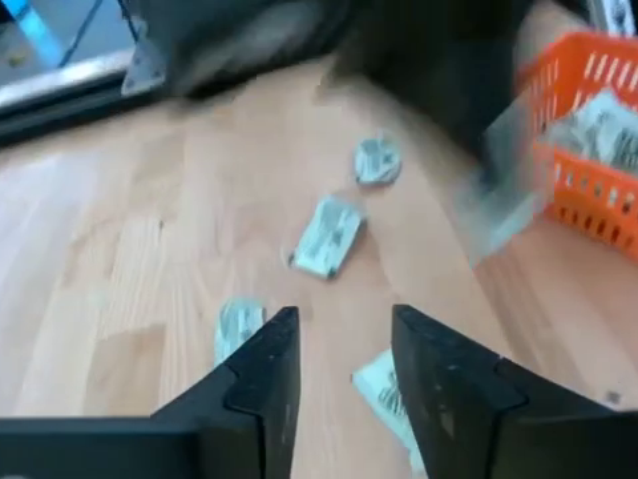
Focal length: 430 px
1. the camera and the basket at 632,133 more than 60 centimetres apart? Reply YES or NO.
NO
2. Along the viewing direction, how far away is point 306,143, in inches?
14.2 inches
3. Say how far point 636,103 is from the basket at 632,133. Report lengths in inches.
1.7 inches
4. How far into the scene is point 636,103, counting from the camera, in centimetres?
27.0 centimetres
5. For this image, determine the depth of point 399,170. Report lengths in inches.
12.4 inches
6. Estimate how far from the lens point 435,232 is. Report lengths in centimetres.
27.2 centimetres
